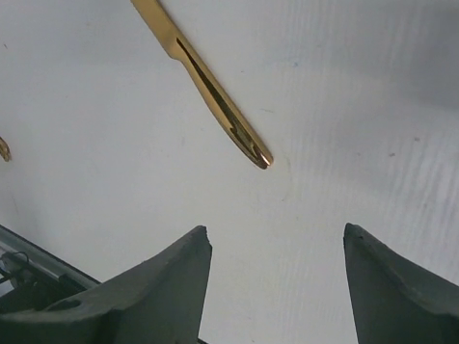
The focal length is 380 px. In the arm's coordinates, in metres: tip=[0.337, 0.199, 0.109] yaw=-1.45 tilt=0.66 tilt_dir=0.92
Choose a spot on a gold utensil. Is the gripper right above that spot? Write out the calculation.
Gold utensil: at (165, 29)
Where the gripper would land: (358, 156)
Offset right in the picture: about -0.139 m
Offset up in the picture: about 0.070 m
Picture right, in the arm's axes = (cos(yaw), sin(yaw)) = (cos(-1.45), sin(-1.45)) = (0.121, -0.993)
Picture up, in the arm's axes = (-sin(yaw), cos(yaw)) = (0.993, 0.121)
Move = offset right * picture right + offset up * picture up = -0.139 * (0.121, -0.993) + 0.070 * (0.993, 0.121) = (0.053, 0.146) m
Goal = tip + move = (0.337, 0.199) + (0.053, 0.146) = (0.390, 0.345) m
Distance to move = sqrt(0.053^2 + 0.146^2) = 0.155 m
Lined up (within 0.02 m)? 0.155 >= 0.02, so no
